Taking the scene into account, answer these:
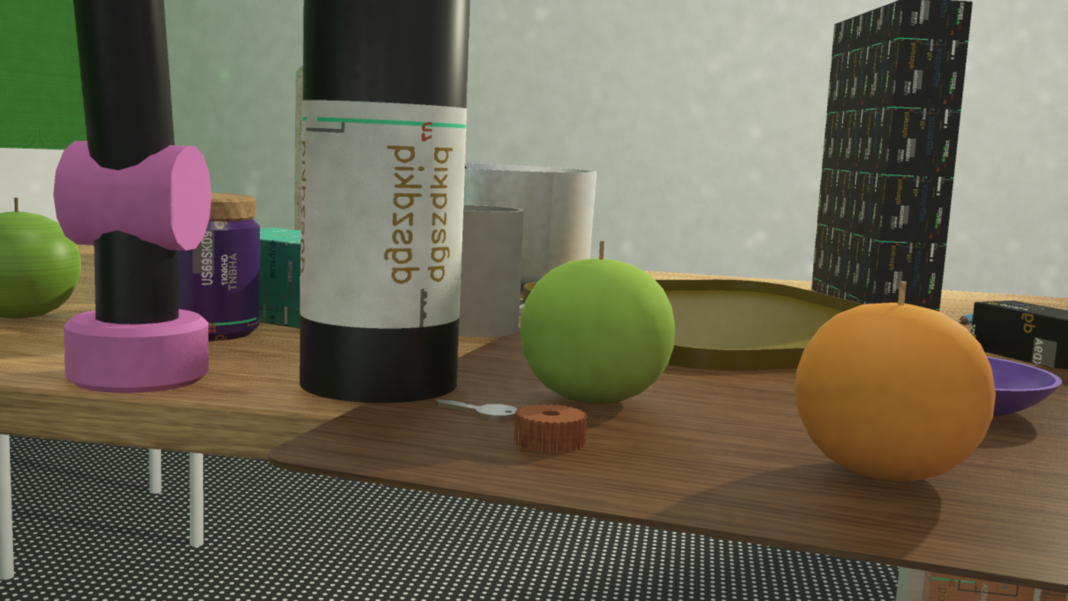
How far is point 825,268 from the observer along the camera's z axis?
3.431 ft

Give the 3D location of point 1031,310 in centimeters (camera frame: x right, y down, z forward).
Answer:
(36.2, 0.7, 75.2)

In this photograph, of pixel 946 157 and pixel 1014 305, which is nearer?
pixel 1014 305

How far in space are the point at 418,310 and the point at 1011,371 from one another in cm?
35.3

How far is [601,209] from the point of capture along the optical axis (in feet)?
13.949

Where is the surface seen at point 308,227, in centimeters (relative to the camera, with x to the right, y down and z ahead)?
(-11.9, -3.8, 54.5)

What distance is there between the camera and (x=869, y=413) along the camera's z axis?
1.378ft

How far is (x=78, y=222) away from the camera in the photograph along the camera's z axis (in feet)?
1.792

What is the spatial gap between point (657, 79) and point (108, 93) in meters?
3.754

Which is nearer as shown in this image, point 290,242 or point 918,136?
point 290,242

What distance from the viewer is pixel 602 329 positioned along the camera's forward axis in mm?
522

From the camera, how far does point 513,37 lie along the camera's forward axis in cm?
422.7

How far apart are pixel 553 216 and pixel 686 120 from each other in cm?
330.7

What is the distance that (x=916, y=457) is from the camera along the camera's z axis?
422 millimetres

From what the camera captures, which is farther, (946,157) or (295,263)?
(946,157)

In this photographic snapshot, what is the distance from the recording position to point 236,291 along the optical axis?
0.691 meters

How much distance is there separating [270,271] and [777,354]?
365 millimetres
